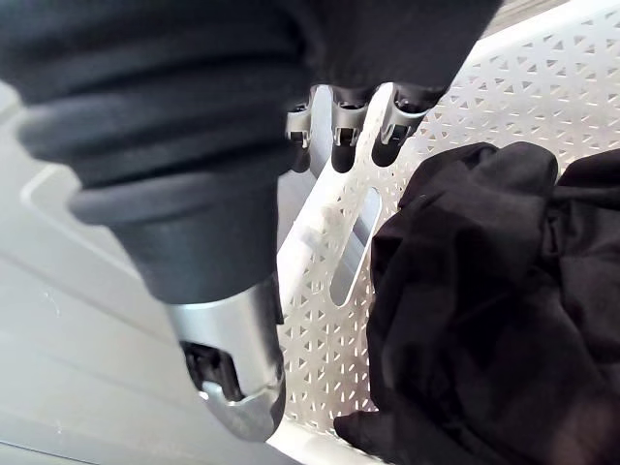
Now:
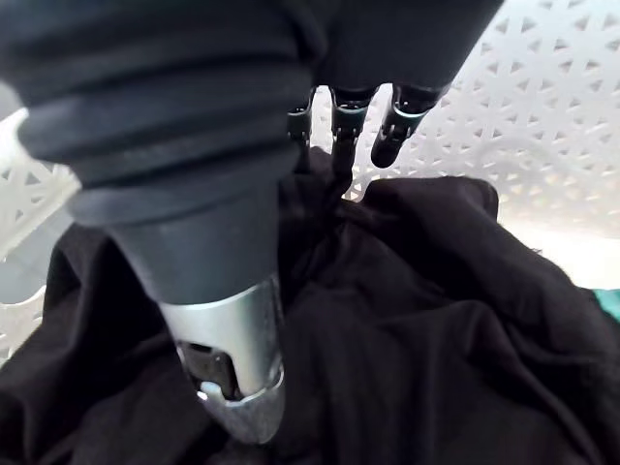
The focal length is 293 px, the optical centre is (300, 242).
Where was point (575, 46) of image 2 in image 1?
out of view
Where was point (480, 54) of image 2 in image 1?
[612, 20]
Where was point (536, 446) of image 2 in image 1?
out of view
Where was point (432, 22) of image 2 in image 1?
on the gripper
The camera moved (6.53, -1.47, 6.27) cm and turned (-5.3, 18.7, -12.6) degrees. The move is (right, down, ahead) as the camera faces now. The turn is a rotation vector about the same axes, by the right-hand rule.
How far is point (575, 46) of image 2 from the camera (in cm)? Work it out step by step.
In image 1: out of view, so can't triangulate
Estimated depth ≈ 15.6 cm
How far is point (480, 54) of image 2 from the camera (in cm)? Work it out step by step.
In image 1: (612, 20)
Lens distortion: too large to triangulate
Estimated depth ≈ 17.8 cm
